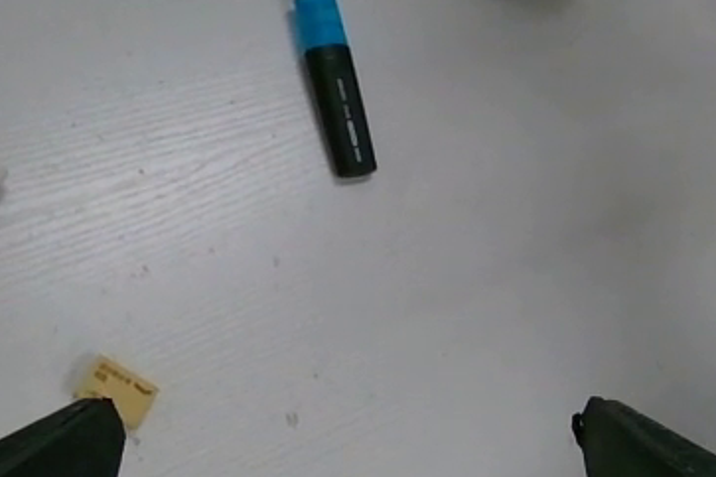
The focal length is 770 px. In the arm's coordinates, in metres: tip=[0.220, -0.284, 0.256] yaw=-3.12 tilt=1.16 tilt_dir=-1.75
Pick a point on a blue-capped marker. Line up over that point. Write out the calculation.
Blue-capped marker: pixel (320, 28)
Where the gripper would land: (157, 469)
Error right in the image ≈ 0.071 m
Error up in the image ≈ 0.242 m
Image right, in the arm's axes = (cos(yaw), sin(yaw)) = (cos(-3.12), sin(-3.12)) = (-1.000, -0.022)
Image up, in the arm's axes = (-sin(yaw), cos(yaw)) = (0.022, -1.000)
Move = error right × image right + error up × image up = 0.071 × (-1.000, -0.022) + 0.242 × (0.022, -1.000) = (-0.066, -0.244) m
Goal = tip + move = (0.220, -0.284) + (-0.066, -0.244) = (0.154, -0.528) m
Length of the move = √((-0.066)² + (-0.244)²) = 0.253 m
Already lined up (within 0.02 m)? 0.253 ≥ 0.02, so no
